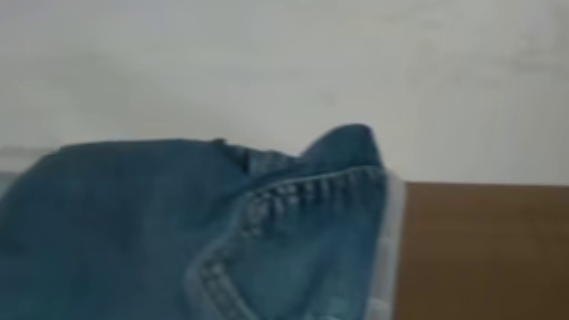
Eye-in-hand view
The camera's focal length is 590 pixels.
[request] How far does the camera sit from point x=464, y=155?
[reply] around 24.9 in
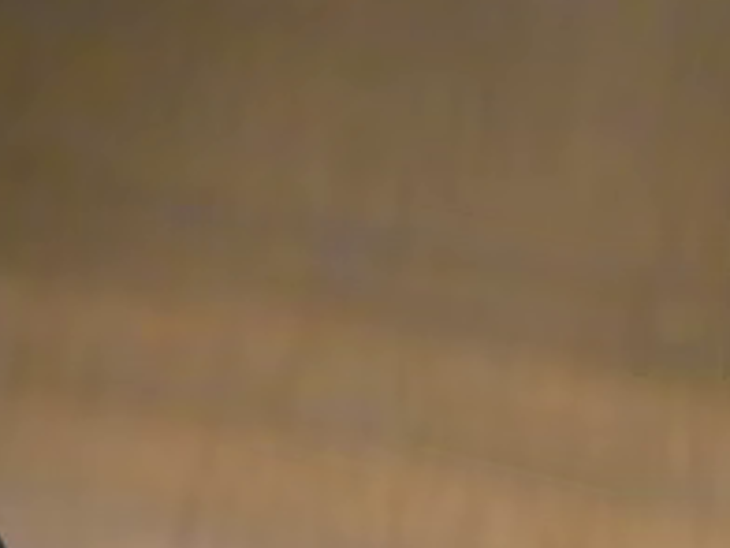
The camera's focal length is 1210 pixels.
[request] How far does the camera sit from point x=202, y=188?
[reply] around 21.0 in
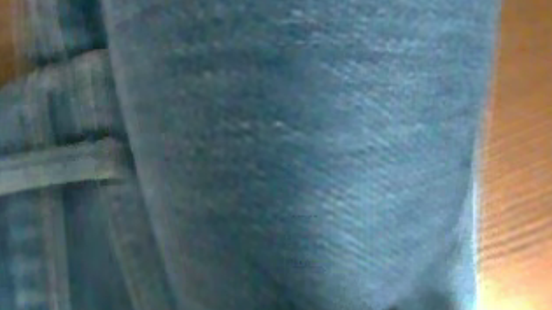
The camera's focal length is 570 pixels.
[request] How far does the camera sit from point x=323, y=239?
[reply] around 3.2 in
